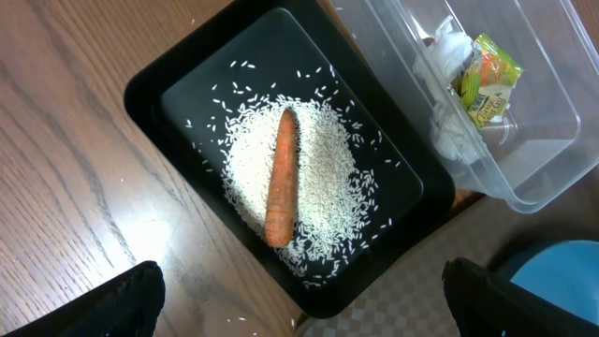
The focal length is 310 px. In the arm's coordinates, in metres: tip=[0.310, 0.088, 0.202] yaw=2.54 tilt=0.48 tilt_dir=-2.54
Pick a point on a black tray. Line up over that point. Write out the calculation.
Black tray: at (150, 84)
Where the gripper would land: (261, 200)
Offset right in the picture ≈ -0.099 m
Offset up in the picture ≈ 0.105 m
Picture right, in the arm's axes = (cos(yaw), sin(yaw)) = (cos(2.54), sin(2.54)) = (-0.824, 0.566)
Picture up, in the arm's axes = (-sin(yaw), cos(yaw)) = (-0.566, -0.824)
Move = offset right × picture right + offset up × picture up = -0.099 × (-0.824, 0.566) + 0.105 × (-0.566, -0.824) = (0.022, -0.143) m
Target = tip + move = (0.310, 0.088) + (0.022, -0.143) = (0.332, -0.055) m
Distance to move = √(0.022² + (-0.143)²) = 0.145 m
Lined up before the move (within 0.02 m)? 0.145 ≥ 0.02, so no
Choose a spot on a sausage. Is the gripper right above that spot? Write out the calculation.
Sausage: at (282, 178)
Where the gripper would land: (261, 200)
Offset right in the picture ≈ 0.017 m
Offset up in the picture ≈ 0.023 m
Picture right, in the arm's axes = (cos(yaw), sin(yaw)) = (cos(2.54), sin(2.54)) = (-0.824, 0.566)
Picture up, in the arm's axes = (-sin(yaw), cos(yaw)) = (-0.566, -0.824)
Move = offset right × picture right + offset up × picture up = 0.017 × (-0.824, 0.566) + 0.023 × (-0.566, -0.824) = (-0.027, -0.009) m
Target = tip + move = (0.310, 0.088) + (-0.027, -0.009) = (0.283, 0.079) m
Distance to move = √((-0.027)² + (-0.009)²) = 0.028 m
Lined up (within 0.02 m)? 0.028 ≥ 0.02, so no
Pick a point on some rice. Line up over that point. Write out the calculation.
Rice: at (318, 178)
Where the gripper would land: (261, 200)
Offset right in the picture ≈ 0.057 m
Offset up in the picture ≈ 0.022 m
Picture right, in the arm's axes = (cos(yaw), sin(yaw)) = (cos(2.54), sin(2.54)) = (-0.824, 0.566)
Picture up, in the arm's axes = (-sin(yaw), cos(yaw)) = (-0.566, -0.824)
Move = offset right × picture right + offset up × picture up = 0.057 × (-0.824, 0.566) + 0.022 × (-0.566, -0.824) = (-0.059, 0.014) m
Target = tip + move = (0.310, 0.088) + (-0.059, 0.014) = (0.251, 0.102) m
Distance to move = √((-0.059)² + 0.014²) = 0.061 m
Lined up before the move (within 0.02 m)? 0.061 ≥ 0.02, so no
